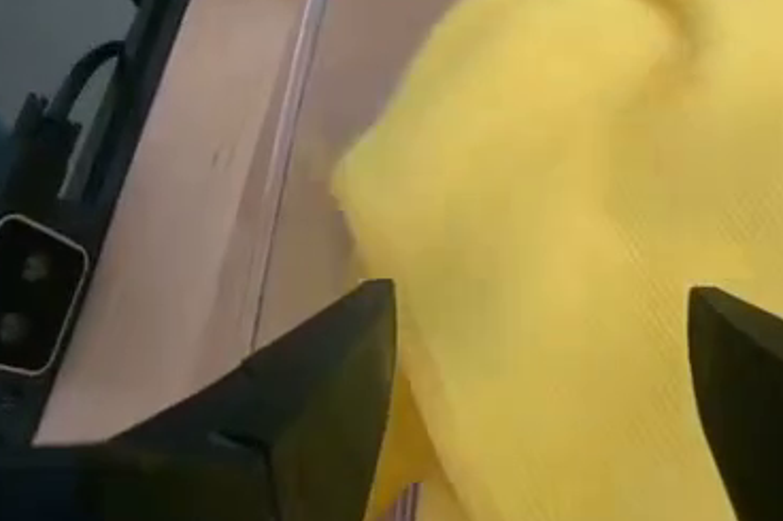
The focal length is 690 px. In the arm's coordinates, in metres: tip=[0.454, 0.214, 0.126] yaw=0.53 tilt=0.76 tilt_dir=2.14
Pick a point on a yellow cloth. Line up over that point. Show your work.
Yellow cloth: pixel (603, 162)
Going straight down, the gripper lands at: (538, 356)
Error right in the picture ≈ 0.017 m
Error up in the picture ≈ 0.047 m
Picture right, in the arm's axes = (cos(yaw), sin(yaw)) = (cos(0.53), sin(0.53)) = (0.863, 0.506)
Picture up, in the arm's axes = (-sin(yaw), cos(yaw)) = (-0.506, 0.863)
Move = error right * picture right + error up * picture up = 0.017 * (0.863, 0.506) + 0.047 * (-0.506, 0.863) = (-0.009, 0.049) m
Goal = tip + move = (0.454, 0.214) + (-0.009, 0.049) = (0.445, 0.263) m
Distance to move = sqrt((-0.009)^2 + 0.049^2) = 0.050 m
Lined up to begin with (within 0.02 m)? 0.050 >= 0.02, so no
